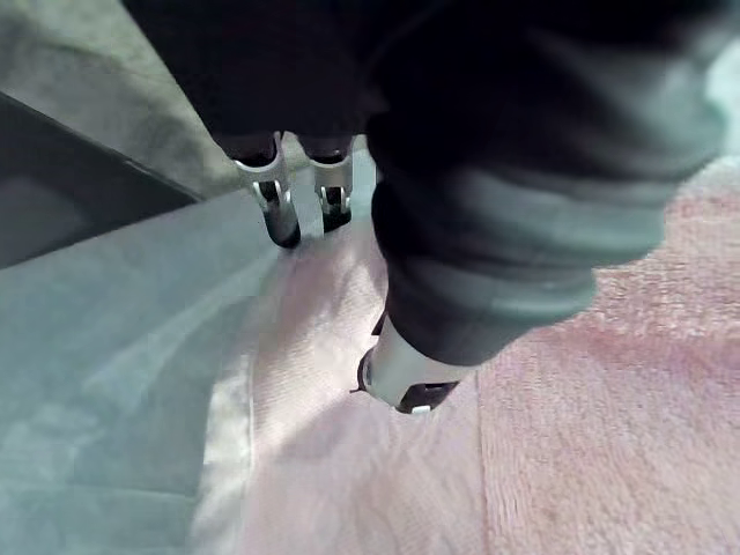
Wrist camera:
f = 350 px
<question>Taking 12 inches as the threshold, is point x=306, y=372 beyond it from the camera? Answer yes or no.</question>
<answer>no</answer>
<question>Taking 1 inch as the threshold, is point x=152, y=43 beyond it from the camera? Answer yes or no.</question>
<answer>yes</answer>
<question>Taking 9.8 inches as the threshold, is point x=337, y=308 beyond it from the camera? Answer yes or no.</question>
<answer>no</answer>
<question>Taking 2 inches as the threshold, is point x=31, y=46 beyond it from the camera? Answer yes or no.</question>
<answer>yes</answer>
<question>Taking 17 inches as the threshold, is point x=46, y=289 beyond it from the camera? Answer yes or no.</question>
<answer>no</answer>
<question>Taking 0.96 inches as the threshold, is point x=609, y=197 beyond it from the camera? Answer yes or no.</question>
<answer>yes</answer>
